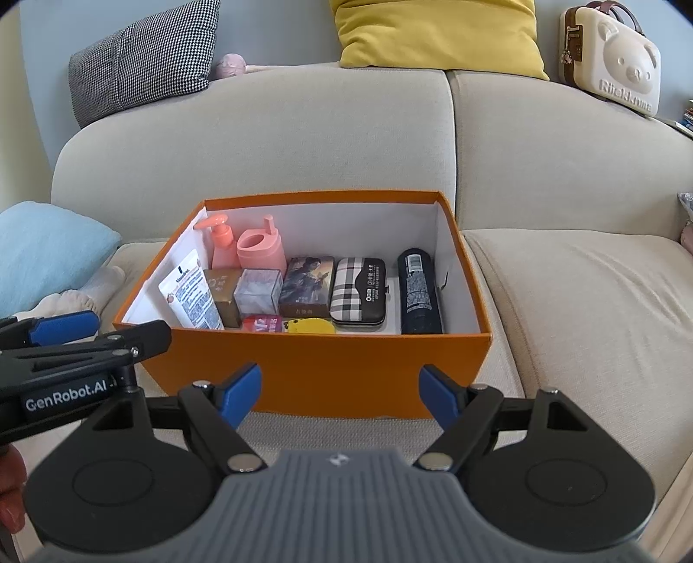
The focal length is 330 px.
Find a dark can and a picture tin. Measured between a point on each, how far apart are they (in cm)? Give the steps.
Dark can: pixel (419, 289), depth ≈ 34.7 cm
Picture tin: pixel (308, 285), depth ≈ 38.1 cm
Offset in the image plane ≈ 12.4 cm
Depth offset = 38.1 - 34.7 = 3.4 cm
Total distance = sqrt(offset in the image plane^2 + depth offset^2) = sqrt(12.4^2 + 3.4^2) = 12.9 cm
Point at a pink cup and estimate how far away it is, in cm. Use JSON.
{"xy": [260, 250], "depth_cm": 36.4}
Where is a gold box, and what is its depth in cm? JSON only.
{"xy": [223, 289], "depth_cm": 35.3}
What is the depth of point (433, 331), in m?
0.31
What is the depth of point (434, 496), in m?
0.05
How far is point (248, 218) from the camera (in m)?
0.39
